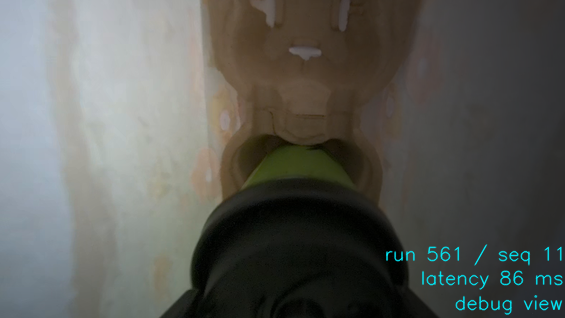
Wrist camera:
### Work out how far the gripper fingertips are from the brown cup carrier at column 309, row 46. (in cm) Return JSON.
{"answer_cm": 12.6}

